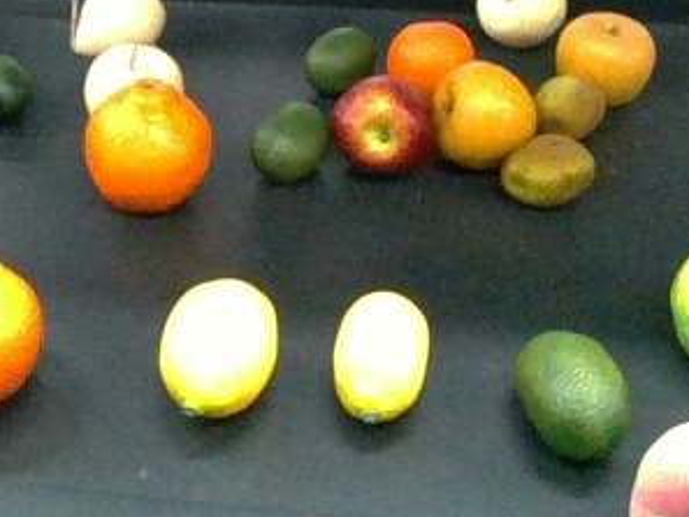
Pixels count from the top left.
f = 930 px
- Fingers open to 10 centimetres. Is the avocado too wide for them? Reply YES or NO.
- NO
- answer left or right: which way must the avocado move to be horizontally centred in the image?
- left
